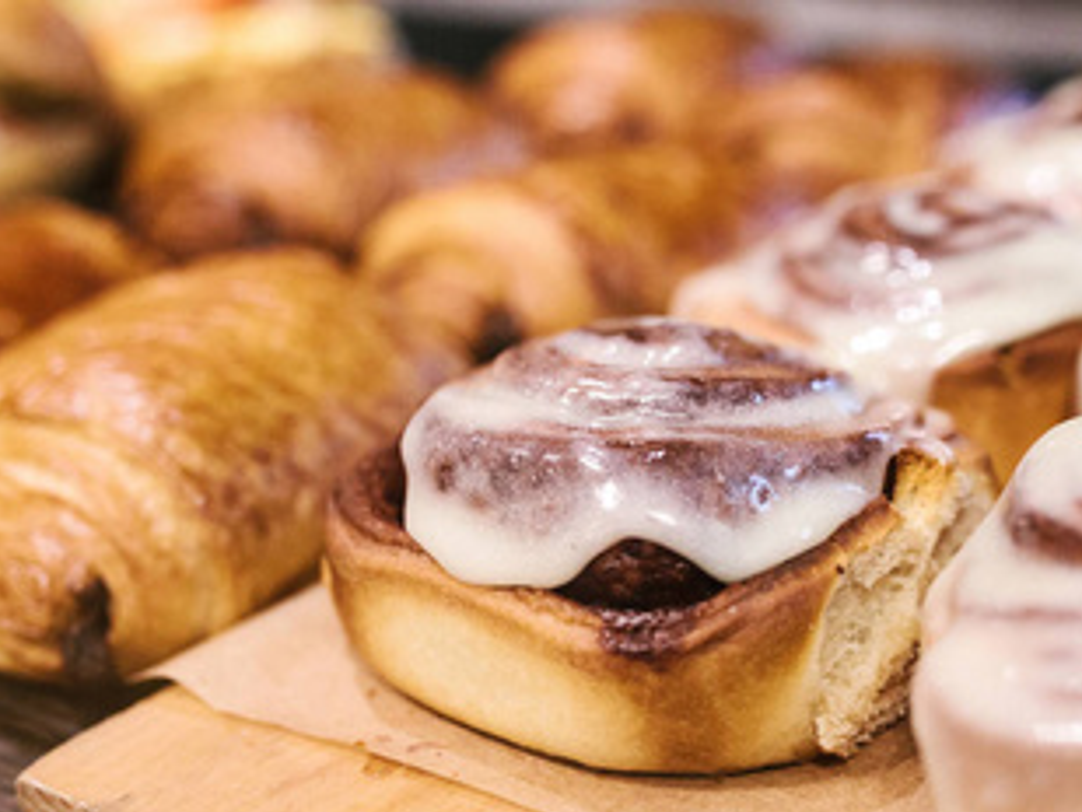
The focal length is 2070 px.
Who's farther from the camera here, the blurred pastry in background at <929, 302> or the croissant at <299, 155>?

It would be the croissant.

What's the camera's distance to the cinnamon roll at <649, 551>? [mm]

Roughly 339 mm from the viewpoint.

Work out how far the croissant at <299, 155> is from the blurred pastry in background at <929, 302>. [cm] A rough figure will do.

25 cm or so.

